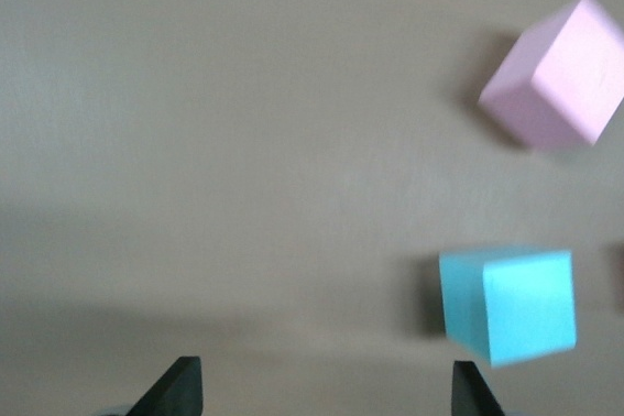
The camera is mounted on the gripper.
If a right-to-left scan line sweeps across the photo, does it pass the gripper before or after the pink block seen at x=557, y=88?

After.

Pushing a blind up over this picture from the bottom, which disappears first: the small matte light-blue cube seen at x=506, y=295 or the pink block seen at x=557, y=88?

The small matte light-blue cube.

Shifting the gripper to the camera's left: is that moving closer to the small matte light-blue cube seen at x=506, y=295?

No.

